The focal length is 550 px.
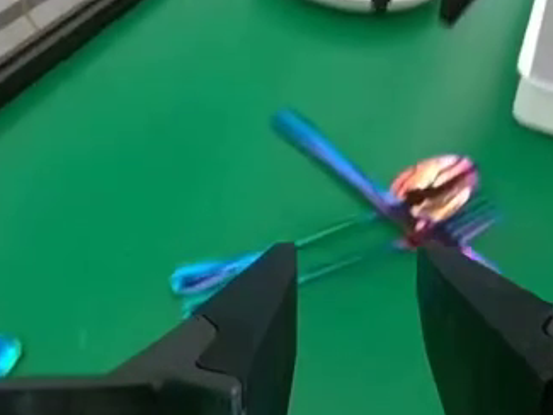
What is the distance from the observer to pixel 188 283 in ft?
1.040

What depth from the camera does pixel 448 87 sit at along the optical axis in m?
0.439

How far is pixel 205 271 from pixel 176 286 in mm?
18

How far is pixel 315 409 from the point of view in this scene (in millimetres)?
279

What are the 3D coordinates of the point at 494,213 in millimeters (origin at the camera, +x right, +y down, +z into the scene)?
(146, 4, 360)

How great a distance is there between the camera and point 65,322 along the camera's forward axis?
11.83 inches

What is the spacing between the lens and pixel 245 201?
0.357m

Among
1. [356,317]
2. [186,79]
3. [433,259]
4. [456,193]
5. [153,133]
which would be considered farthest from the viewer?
[186,79]

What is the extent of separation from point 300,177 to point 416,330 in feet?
0.413

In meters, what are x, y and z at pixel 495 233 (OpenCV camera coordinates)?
(0.143, 0.017, 0.350)

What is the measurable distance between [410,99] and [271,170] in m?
0.136

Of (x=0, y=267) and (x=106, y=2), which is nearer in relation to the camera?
(x=0, y=267)

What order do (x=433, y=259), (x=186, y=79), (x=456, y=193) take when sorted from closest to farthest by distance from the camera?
(x=433, y=259), (x=456, y=193), (x=186, y=79)

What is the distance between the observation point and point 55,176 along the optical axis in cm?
36.1

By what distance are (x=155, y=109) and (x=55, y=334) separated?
175 millimetres

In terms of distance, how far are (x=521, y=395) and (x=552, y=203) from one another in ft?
1.129

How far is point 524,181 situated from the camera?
0.380 metres

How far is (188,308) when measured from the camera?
0.309 m

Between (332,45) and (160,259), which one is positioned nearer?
(160,259)

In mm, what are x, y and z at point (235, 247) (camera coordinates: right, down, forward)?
(-24, 24, 335)

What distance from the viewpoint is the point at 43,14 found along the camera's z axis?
6.555 feet

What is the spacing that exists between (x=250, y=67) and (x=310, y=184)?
129 millimetres
